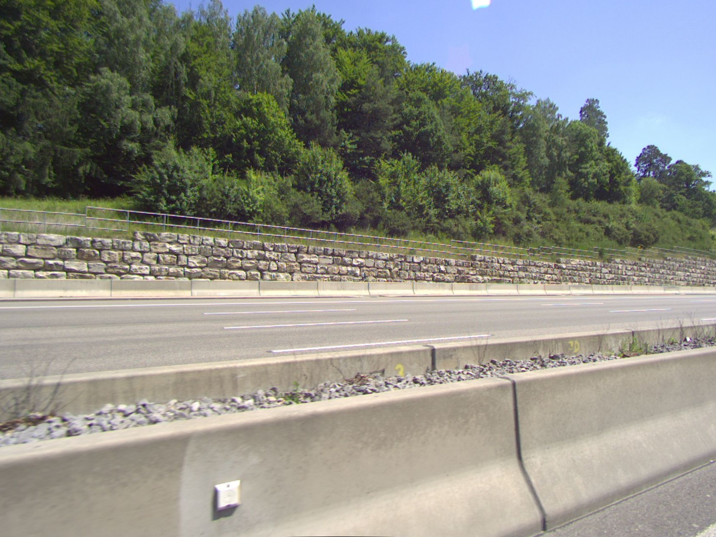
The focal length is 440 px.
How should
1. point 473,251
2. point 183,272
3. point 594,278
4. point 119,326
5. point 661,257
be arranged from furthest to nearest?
point 661,257 > point 594,278 > point 473,251 > point 183,272 > point 119,326

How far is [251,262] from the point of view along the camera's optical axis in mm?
27151

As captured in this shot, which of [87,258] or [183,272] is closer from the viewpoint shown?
[87,258]

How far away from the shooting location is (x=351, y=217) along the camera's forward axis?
121ft

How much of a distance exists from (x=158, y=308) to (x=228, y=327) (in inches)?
216

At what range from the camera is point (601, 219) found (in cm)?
6068

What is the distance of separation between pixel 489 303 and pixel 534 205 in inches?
1482

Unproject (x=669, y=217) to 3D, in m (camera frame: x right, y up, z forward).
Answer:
(56.00, 8.85, 81.26)

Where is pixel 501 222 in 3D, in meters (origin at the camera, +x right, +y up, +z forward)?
(15.42, 4.79, 48.07)

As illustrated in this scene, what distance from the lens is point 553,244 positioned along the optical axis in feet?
159

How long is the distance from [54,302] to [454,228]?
34.6 m

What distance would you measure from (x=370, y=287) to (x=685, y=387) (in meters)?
23.3

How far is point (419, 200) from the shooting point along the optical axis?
42.5 m

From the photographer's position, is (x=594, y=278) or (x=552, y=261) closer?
(x=552, y=261)

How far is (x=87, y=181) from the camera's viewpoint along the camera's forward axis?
33.4 m

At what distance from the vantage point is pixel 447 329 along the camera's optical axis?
38.0ft

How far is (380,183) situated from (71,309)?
30.7 metres

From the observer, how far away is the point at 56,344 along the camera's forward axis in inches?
310

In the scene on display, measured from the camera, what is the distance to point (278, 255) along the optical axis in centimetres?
2823

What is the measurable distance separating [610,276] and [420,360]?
5395 centimetres

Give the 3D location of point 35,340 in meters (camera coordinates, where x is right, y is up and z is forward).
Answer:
(-6.17, -1.33, 8.21)

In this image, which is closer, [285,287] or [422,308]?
[422,308]

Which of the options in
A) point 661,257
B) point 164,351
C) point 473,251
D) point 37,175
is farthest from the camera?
point 661,257
